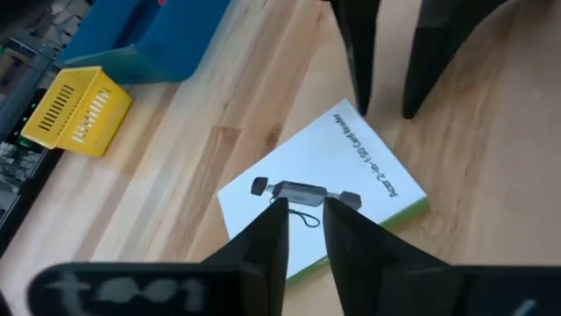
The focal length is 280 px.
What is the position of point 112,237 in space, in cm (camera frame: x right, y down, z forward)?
(-17.3, 7.8, 28.8)

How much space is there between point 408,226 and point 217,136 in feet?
0.600

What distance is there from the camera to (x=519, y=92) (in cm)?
15.5

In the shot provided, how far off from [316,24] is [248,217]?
187mm

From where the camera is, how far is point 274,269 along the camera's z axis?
0.204ft

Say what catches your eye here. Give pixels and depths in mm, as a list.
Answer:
- box (337,162): 180 mm

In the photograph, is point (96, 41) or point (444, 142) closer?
point (444, 142)

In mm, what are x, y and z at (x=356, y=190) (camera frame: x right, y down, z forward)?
(43, 18, 166)

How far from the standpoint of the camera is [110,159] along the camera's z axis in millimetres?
358

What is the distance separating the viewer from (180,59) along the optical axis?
1.048ft

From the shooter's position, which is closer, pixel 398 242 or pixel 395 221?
pixel 398 242

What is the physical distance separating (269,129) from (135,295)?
20.8 cm

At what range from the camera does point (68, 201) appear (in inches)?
14.49

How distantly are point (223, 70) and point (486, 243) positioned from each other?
277 millimetres

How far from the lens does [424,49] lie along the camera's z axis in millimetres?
161

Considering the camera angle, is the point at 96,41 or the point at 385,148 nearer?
the point at 385,148

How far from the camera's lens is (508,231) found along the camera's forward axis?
0.134 meters

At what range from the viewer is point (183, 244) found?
235mm
